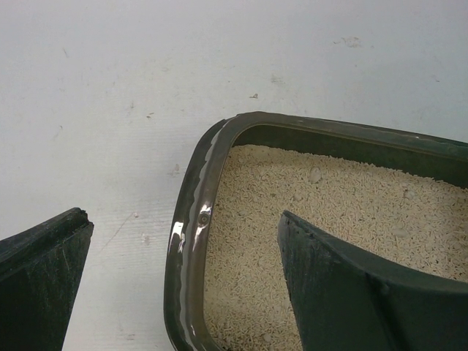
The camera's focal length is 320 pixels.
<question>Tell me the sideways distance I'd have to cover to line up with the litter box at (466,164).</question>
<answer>26.9 centimeters right</answer>
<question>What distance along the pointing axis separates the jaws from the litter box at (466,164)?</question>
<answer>12.4 centimeters</answer>
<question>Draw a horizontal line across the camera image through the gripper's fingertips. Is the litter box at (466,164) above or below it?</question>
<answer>above</answer>
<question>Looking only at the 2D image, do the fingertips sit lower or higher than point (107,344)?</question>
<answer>higher</answer>
